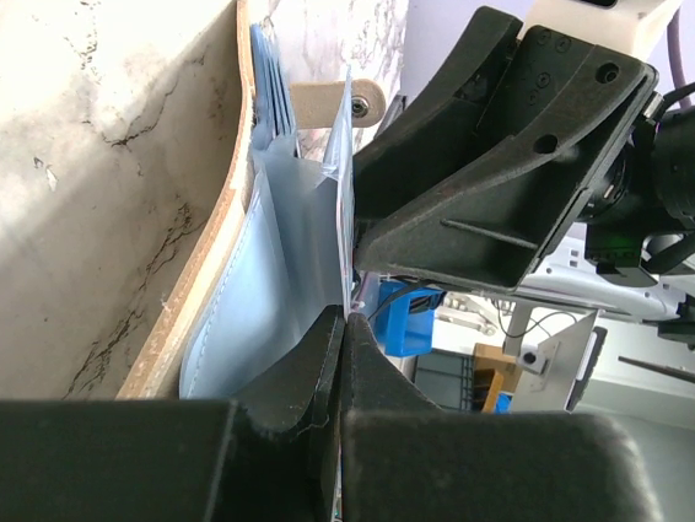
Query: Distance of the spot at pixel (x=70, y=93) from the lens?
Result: In this image, the depth of the spot at pixel (x=70, y=93) is roughly 9.9 cm.
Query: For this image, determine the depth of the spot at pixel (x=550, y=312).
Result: From where the picture was taken, the spot at pixel (x=550, y=312) is about 88.6 cm away.
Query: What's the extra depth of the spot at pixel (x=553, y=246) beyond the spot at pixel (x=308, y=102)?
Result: Seen from the camera, the spot at pixel (x=553, y=246) lies further off than the spot at pixel (x=308, y=102) by about 2.9 cm.
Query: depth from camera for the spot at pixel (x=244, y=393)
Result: Relative to the camera, the spot at pixel (x=244, y=393) sits at a depth of 8.4 cm.
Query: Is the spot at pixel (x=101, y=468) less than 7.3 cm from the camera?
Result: yes
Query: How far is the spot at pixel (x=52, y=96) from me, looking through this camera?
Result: The camera sees the spot at pixel (x=52, y=96) at a depth of 9.5 cm.
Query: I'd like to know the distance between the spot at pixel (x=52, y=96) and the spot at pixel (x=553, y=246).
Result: A string stretched from the spot at pixel (x=52, y=96) to the spot at pixel (x=553, y=246) would measure 19.9 cm.
